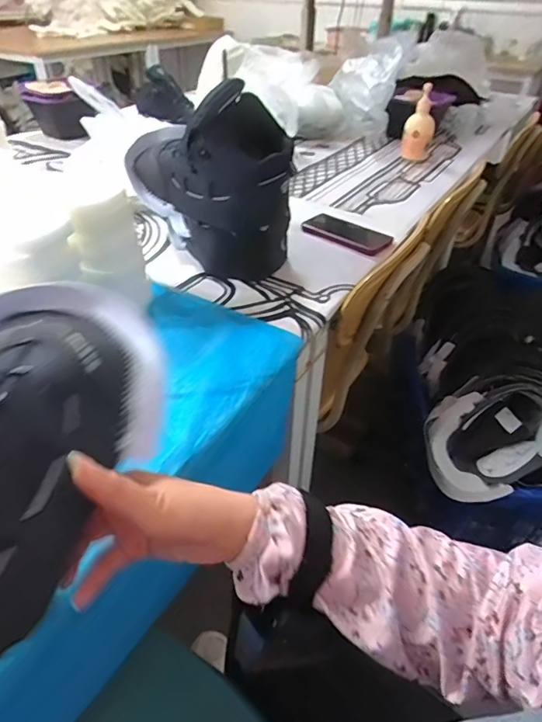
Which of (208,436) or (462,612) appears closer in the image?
(462,612)

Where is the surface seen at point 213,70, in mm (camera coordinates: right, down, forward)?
(-132, -672, 1083)

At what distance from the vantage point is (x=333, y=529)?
1.113ft

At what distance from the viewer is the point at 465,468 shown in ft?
2.943

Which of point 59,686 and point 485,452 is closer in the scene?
point 59,686

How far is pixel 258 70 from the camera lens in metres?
1.427

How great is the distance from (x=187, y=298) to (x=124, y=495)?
0.483m

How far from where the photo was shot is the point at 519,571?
0.308 metres

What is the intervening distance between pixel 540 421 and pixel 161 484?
0.840 meters

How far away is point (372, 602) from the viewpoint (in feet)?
1.070

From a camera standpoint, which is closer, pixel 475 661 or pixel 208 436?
pixel 475 661

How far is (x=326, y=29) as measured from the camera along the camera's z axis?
1.542 meters

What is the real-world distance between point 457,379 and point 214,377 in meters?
0.678

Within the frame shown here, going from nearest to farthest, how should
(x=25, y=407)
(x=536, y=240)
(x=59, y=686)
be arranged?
(x=25, y=407), (x=59, y=686), (x=536, y=240)

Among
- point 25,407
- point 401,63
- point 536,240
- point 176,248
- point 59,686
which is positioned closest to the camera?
point 25,407

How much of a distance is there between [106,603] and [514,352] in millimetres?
881

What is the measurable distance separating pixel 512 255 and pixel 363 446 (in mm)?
678

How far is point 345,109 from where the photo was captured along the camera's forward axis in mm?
1240

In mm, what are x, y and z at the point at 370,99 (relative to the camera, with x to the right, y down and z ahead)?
(234, -612, 1098)

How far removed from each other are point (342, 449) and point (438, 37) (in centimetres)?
127.4

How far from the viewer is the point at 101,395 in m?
0.310

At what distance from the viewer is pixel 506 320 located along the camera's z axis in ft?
3.889

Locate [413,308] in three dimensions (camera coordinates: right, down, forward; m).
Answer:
(0.354, -0.130, 1.166)
